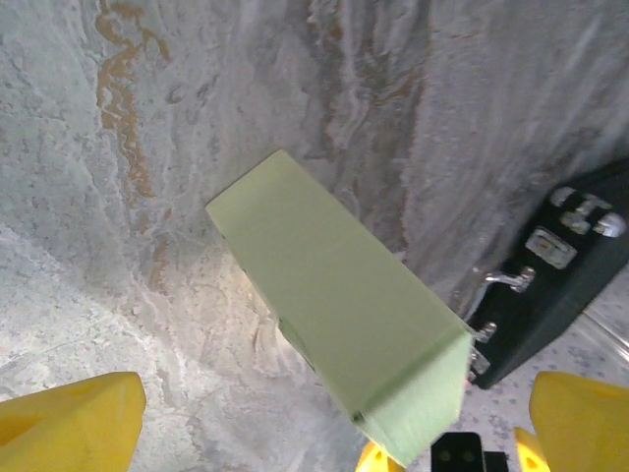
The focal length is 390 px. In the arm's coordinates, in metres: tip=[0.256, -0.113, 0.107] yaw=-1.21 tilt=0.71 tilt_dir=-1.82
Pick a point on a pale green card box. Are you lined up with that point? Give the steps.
Pale green card box: pixel (383, 343)
Spot straight below the gripper: (183, 181)
Gap right in the picture ≈ 0.021 m
Gap up in the picture ≈ -0.006 m
Picture right, in the arm's axes = (cos(yaw), sin(yaw)) = (cos(-1.21), sin(-1.21)) = (0.353, -0.936)
Picture up, in the arm's axes = (-sin(yaw), cos(yaw)) = (0.936, 0.353)
Move = gap right × picture right + gap up × picture up = 0.021 × (0.353, -0.936) + (-0.006) × (0.936, 0.353) = (0.002, -0.022) m
Goal = tip + move = (0.256, -0.113) + (0.002, -0.022) = (0.258, -0.135) m
Distance to move = √(0.002² + (-0.022)²) = 0.022 m
Lined up (within 0.02 m)? 0.022 ≥ 0.02, so no
